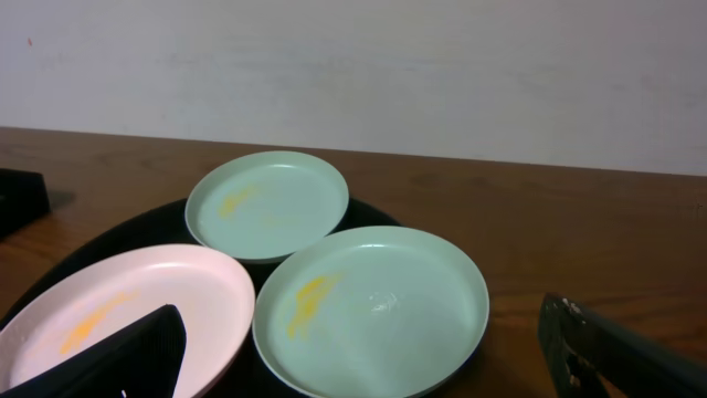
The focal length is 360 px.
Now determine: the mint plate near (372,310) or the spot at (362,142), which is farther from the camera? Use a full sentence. Out of the mint plate near (372,310) and the spot at (362,142), the one further from the camera is the spot at (362,142).
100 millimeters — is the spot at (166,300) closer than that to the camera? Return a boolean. false
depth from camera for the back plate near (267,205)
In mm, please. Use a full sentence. Looking through the camera, the back plate near (267,205) is about 424 millimeters away.
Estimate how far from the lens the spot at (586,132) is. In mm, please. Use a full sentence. As far as I can tell, the spot at (586,132) is 516 millimeters from the camera.
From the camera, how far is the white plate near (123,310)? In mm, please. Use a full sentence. Measured from the camera, the white plate near (123,310) is 304 millimeters away.
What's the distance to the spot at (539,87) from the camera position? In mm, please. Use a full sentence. The spot at (539,87) appears at a camera distance of 499 millimeters.
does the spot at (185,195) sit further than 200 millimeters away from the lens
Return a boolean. true
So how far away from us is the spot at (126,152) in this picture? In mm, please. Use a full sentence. From the viewpoint of this photo, the spot at (126,152) is 612 millimeters away.
